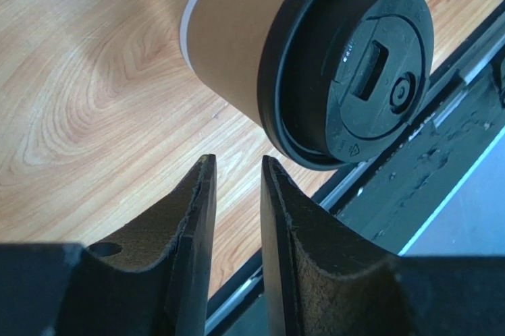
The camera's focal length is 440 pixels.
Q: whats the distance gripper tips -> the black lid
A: 5.3 centimetres
